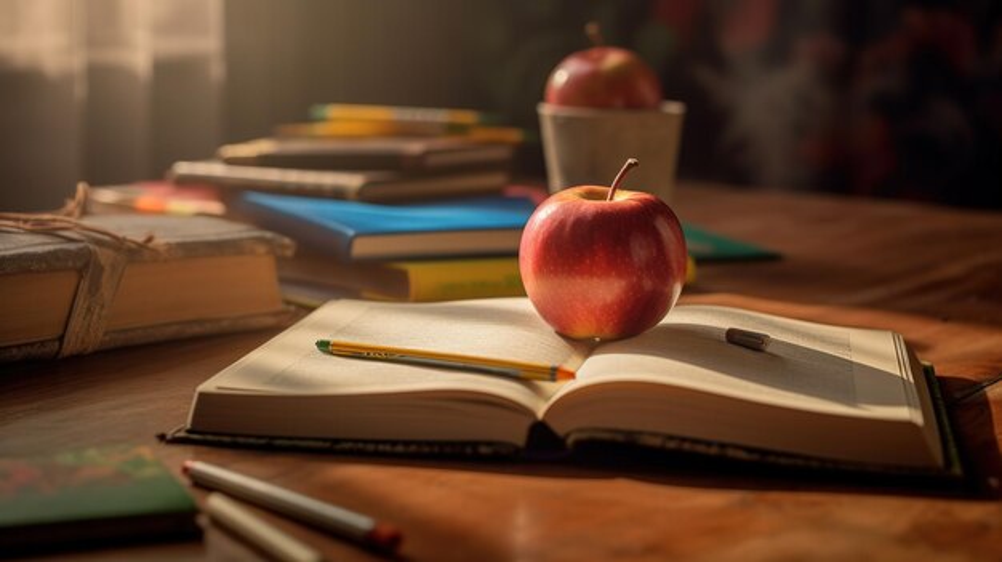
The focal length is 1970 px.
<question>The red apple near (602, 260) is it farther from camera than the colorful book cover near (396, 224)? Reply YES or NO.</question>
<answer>NO</answer>
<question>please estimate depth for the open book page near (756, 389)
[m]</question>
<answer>0.808m</answer>
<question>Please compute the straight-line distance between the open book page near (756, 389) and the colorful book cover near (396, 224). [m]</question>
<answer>0.338m</answer>
